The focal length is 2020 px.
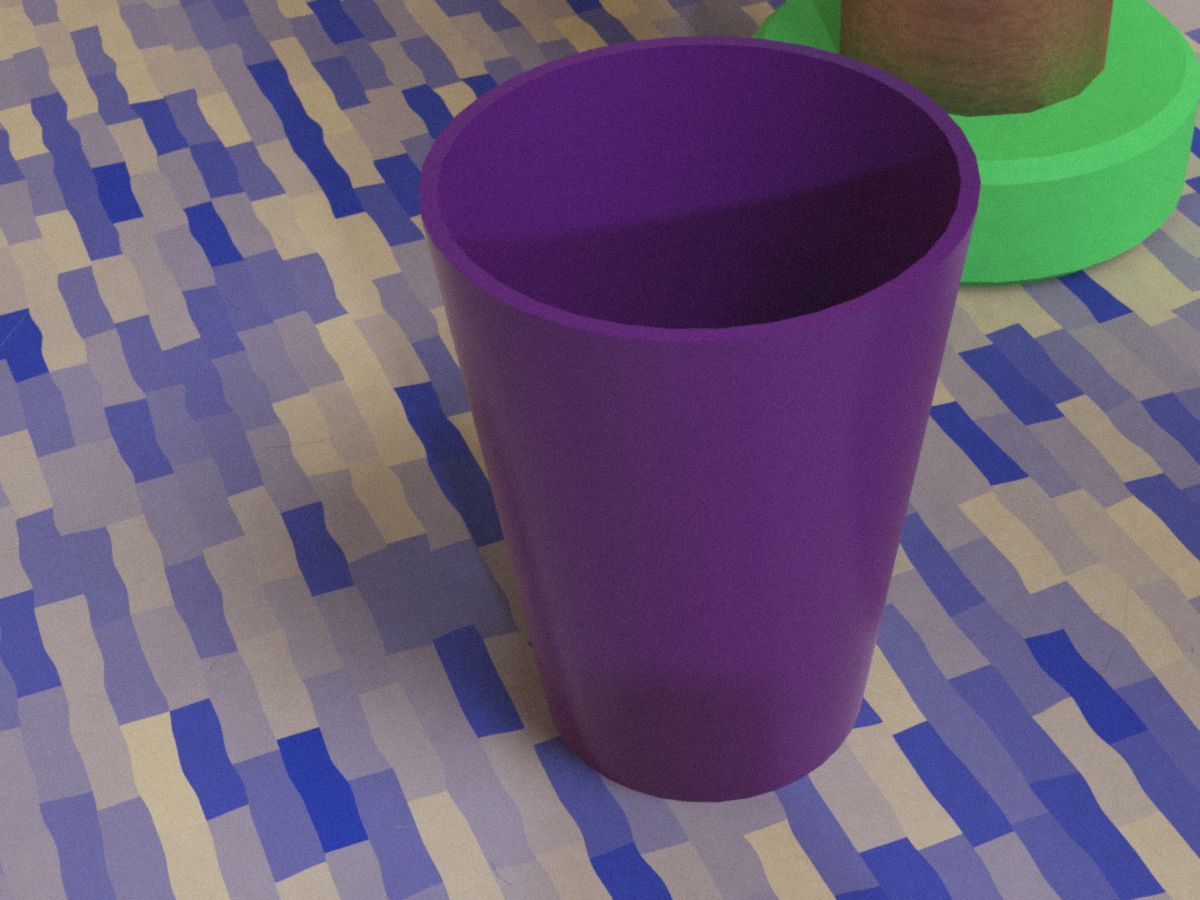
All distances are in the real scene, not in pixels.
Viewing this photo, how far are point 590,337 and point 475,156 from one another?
0.198 ft

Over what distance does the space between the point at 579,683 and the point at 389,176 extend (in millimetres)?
215

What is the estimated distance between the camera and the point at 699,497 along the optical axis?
304mm

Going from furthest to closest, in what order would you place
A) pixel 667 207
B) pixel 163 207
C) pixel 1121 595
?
1. pixel 163 207
2. pixel 1121 595
3. pixel 667 207

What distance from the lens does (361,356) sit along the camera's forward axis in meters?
0.470

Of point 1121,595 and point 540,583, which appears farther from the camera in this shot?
point 1121,595

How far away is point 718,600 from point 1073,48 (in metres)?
0.208

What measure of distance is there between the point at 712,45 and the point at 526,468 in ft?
0.272

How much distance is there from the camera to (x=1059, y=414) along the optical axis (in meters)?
0.443

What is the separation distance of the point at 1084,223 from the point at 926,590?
114mm

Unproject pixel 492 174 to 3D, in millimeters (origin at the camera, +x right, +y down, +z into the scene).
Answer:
(-18, -46, 337)

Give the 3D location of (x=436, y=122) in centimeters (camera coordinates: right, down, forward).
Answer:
(-4.4, -8.9, 54.9)

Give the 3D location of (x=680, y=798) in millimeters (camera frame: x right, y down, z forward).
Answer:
(14, 63, 364)

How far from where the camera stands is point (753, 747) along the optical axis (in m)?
0.353

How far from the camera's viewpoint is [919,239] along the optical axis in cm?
33.3

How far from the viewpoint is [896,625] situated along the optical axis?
396 millimetres

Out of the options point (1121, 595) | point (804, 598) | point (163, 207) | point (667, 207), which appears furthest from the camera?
point (163, 207)

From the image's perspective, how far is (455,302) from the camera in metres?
0.305

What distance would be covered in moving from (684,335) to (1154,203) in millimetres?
236

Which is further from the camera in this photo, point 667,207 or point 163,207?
point 163,207

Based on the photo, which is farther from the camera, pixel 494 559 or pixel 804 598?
pixel 494 559

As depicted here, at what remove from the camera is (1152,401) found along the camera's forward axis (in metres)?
0.445

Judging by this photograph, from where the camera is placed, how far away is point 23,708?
15.31 inches
